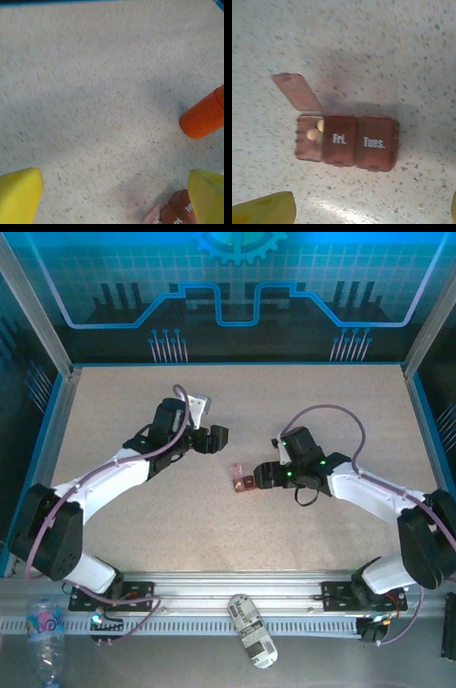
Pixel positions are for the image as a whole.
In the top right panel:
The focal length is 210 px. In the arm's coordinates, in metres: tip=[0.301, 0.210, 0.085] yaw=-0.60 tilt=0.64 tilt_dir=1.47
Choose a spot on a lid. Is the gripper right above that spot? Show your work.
Lid: pixel (296, 92)
Going straight down, the gripper lands at: (404, 176)
Offset right in the image ≈ -0.071 m
Offset up in the image ≈ 0.064 m
Image right, in the arm's axes = (cos(yaw), sin(yaw)) = (cos(-0.60), sin(-0.60)) = (0.825, -0.565)
Image up, in the arm's axes = (-sin(yaw), cos(yaw)) = (0.565, 0.825)
Move = offset right × image right + offset up × image up = -0.071 × (0.825, -0.565) + 0.064 × (0.565, 0.825) = (-0.022, 0.093) m
Target = tip + move = (0.301, 0.210) + (-0.022, 0.093) = (0.279, 0.303) m
Length of the move = √((-0.022)² + 0.093²) = 0.096 m
Lined up (within 0.02 m)? 0.096 ≥ 0.02, so no
